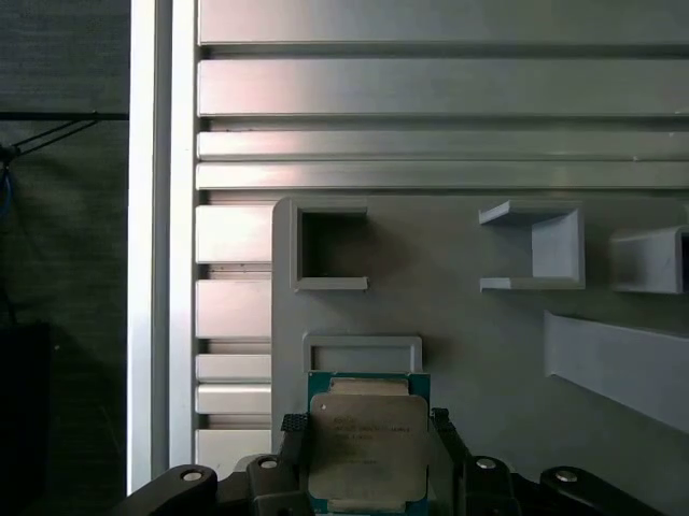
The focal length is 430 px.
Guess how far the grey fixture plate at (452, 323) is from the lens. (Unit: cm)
22.0 cm

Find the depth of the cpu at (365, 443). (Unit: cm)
15.0 cm

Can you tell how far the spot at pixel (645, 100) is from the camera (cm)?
23.0 cm

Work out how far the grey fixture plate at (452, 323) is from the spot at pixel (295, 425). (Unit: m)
0.107 m

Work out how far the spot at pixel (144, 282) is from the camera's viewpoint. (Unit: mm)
228 mm

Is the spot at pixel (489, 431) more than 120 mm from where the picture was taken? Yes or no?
yes

